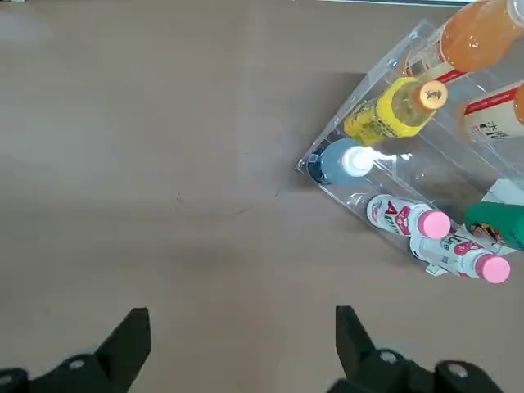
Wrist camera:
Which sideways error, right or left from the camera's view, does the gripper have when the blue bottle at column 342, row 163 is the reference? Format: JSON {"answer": "left"}
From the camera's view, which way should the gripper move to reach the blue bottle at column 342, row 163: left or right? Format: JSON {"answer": "right"}
